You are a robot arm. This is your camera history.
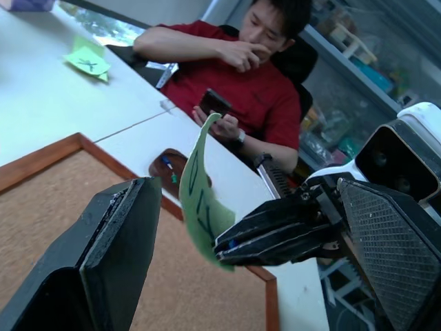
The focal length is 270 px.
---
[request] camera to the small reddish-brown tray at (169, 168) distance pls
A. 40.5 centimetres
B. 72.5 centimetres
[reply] A
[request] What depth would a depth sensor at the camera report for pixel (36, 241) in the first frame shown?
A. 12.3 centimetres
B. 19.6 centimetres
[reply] B
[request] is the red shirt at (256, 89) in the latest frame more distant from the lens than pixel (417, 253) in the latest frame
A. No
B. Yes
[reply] B
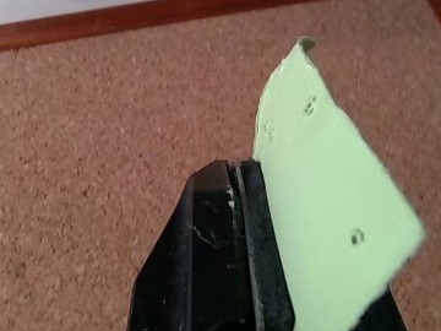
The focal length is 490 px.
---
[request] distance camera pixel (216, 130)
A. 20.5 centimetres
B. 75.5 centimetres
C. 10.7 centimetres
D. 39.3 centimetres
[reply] A
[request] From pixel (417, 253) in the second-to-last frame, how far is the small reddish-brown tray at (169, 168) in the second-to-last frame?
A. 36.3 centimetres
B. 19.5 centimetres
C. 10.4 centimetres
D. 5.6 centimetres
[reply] A
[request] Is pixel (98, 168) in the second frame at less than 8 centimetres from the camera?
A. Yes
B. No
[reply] B
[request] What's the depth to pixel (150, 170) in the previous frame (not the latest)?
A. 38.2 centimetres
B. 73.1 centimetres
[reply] A
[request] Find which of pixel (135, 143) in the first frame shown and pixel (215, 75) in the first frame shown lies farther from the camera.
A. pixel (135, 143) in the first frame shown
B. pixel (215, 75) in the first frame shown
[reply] B
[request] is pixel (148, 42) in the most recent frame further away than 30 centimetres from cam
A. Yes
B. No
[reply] B
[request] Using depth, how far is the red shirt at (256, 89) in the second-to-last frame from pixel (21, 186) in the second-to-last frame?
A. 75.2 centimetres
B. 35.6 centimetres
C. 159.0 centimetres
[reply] A
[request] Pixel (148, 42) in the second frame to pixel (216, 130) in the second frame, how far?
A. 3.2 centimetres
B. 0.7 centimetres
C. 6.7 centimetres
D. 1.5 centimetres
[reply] C
